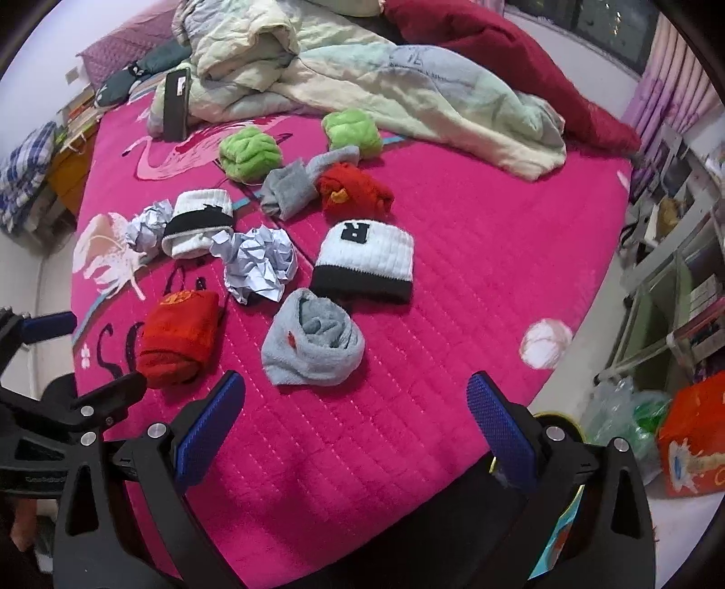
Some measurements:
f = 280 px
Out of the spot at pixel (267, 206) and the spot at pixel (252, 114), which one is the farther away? The spot at pixel (252, 114).
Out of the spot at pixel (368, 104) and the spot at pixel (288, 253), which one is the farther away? The spot at pixel (368, 104).
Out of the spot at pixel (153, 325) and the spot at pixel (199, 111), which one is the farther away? The spot at pixel (199, 111).
